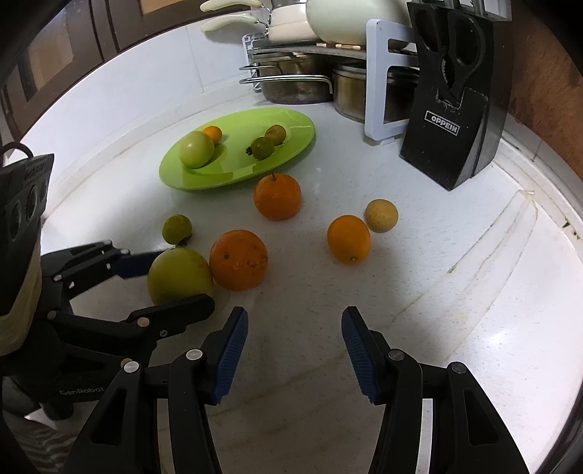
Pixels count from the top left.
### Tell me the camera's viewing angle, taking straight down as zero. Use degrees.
39

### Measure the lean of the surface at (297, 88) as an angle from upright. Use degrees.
8

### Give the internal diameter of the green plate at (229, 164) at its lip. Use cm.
19.9

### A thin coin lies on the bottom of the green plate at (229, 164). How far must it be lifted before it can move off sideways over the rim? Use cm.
1.6

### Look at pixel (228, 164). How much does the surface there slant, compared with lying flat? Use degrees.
3

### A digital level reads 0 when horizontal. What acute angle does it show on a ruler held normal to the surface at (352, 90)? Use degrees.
4

